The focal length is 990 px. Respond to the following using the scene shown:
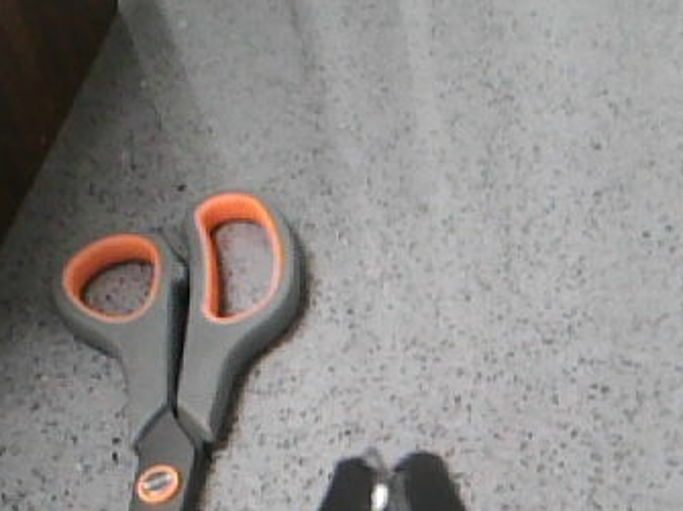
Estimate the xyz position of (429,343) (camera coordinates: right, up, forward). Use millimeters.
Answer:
(25, -25, 286)

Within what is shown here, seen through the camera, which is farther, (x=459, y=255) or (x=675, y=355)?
(x=459, y=255)

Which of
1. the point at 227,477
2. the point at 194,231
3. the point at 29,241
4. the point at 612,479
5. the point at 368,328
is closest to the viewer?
the point at 612,479

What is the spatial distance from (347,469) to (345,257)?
0.215m

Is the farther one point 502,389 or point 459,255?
point 459,255

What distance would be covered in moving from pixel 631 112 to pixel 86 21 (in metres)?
0.243

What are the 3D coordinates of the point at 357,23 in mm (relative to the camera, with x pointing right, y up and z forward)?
(7, 103, 444)

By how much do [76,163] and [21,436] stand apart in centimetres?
13.7

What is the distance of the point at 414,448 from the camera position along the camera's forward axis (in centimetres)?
25.8

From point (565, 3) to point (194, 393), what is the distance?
9.93 inches

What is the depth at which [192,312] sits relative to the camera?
297 millimetres

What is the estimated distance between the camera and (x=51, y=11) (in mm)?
413

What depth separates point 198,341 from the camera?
0.287 metres

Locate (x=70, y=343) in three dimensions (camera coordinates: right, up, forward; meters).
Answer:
(-0.083, -0.027, 0.312)

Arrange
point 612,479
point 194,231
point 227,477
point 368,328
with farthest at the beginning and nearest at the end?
1. point 194,231
2. point 368,328
3. point 227,477
4. point 612,479

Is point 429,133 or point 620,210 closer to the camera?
point 620,210

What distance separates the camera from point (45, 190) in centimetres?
37.9

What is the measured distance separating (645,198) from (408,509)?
0.243 meters

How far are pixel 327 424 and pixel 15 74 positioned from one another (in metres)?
0.192

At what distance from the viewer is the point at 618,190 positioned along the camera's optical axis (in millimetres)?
323

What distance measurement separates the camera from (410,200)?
33.8 centimetres

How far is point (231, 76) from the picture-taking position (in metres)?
0.425

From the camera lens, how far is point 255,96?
0.409 metres
